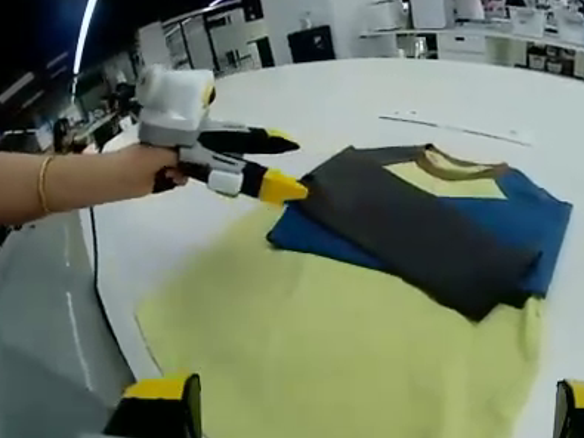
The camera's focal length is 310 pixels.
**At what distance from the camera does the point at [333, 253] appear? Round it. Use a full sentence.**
The z-distance from the camera to the point at [333, 253] is 30cm.

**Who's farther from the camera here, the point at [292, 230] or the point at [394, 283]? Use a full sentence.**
Of the point at [292, 230] and the point at [394, 283], the more remote from the camera is the point at [292, 230].

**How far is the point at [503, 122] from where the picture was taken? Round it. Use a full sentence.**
The camera sees the point at [503, 122] at a depth of 45cm.

